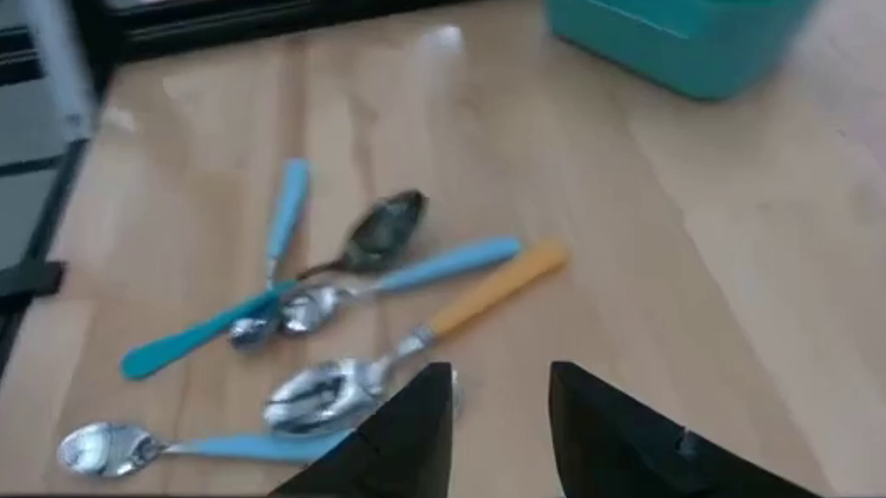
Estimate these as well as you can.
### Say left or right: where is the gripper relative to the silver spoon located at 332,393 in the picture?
Right.

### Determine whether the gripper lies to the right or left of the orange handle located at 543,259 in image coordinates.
Left.

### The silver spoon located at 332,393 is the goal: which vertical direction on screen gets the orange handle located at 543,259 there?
Down.

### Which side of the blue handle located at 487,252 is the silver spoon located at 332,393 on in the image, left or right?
Left.

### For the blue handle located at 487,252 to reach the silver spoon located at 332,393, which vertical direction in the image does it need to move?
Down.

